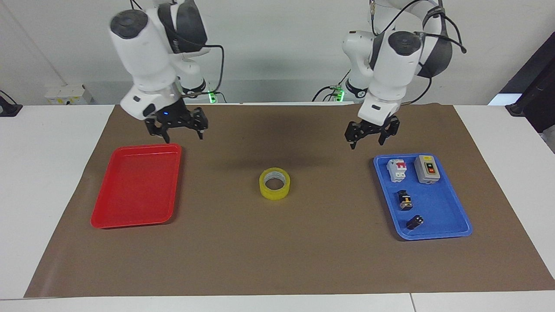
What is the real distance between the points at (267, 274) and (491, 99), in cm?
235.3
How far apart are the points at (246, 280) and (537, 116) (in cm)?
148.3
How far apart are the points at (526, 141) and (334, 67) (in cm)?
112.1
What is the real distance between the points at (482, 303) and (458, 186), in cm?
39.8
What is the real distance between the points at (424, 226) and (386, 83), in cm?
56.6
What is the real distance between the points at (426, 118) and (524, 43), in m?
1.23
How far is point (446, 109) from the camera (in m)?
1.24
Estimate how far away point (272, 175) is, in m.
1.00
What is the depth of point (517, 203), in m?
0.98
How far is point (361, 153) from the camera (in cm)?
109.1
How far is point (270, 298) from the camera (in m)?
0.77
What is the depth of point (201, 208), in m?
0.94
